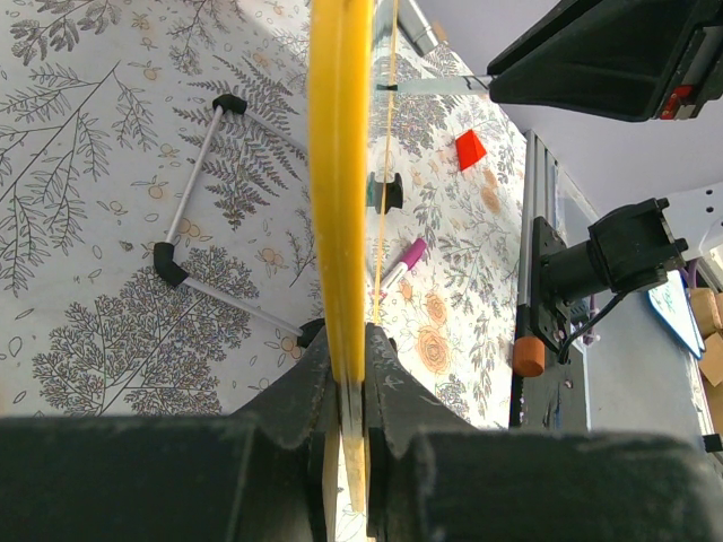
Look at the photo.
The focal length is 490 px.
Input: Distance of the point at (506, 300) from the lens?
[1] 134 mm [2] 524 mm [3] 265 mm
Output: [2]
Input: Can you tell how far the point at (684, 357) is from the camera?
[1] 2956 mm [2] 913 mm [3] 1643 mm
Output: [2]
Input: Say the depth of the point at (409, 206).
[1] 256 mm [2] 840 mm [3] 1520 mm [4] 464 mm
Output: [4]
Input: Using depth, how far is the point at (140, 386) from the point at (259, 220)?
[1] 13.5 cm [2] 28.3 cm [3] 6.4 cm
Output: [1]
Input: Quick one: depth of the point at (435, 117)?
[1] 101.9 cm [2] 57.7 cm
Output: [2]
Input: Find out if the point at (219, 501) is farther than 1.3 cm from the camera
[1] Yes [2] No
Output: [1]
